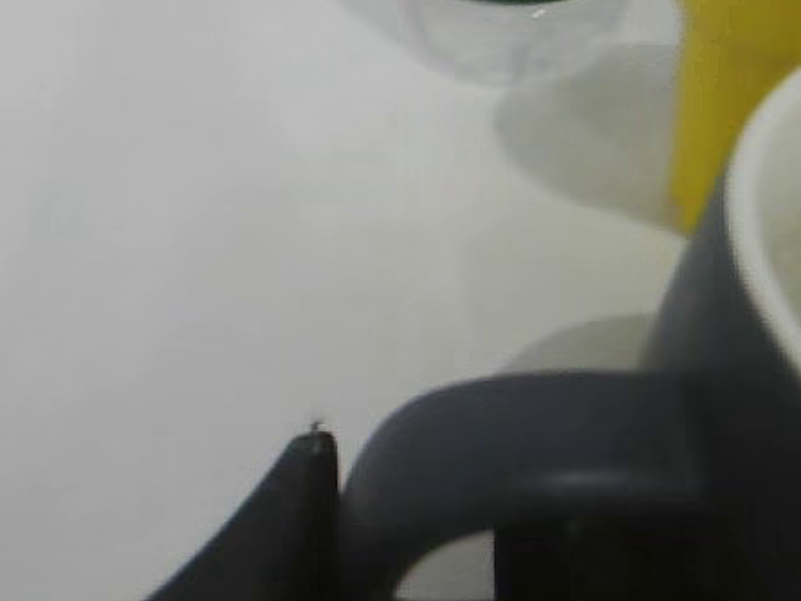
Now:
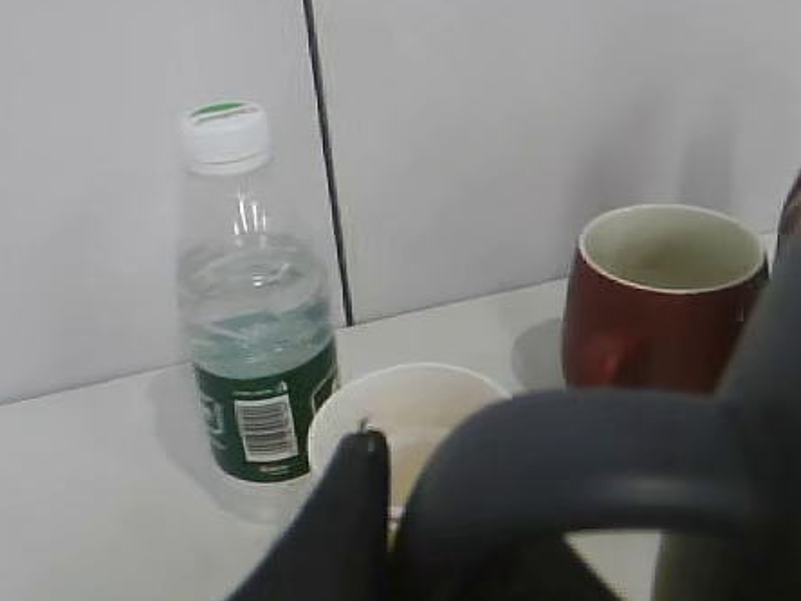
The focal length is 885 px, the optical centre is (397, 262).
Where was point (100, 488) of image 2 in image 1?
[248, 34]
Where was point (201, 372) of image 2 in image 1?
out of view
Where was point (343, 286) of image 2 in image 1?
out of view
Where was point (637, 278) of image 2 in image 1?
out of view
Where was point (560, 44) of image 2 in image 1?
out of view
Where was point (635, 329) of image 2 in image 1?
out of view
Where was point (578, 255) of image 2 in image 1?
out of view
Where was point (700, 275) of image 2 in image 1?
out of view
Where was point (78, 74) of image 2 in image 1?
out of view
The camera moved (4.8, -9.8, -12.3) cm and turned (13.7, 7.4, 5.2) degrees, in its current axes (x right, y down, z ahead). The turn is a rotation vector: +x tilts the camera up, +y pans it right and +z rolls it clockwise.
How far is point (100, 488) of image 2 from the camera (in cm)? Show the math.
Match in image 1: (248, 34)
Lens distortion: small
Corrected for the turn = (248, 34) rotated by (-13.7, -7.4, -5.2) degrees = (123, 266)
Disparity in y = 266 − 488 = -222 px
Pixels from centre = 266 − 262 = 4 px
Depth = (focal length × move down − pixels from centre × move ahead) / disparity = (885 × (-9.8) − 4 × (-12.3)) / (-222) = (-8673 − (-49.2)) / (-222) = -8623.8 / (-222) = 38.8 cm
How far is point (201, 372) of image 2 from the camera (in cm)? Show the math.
Match in image 1: out of view, so can't triangulate
Estimated depth ≈ 34.2 cm
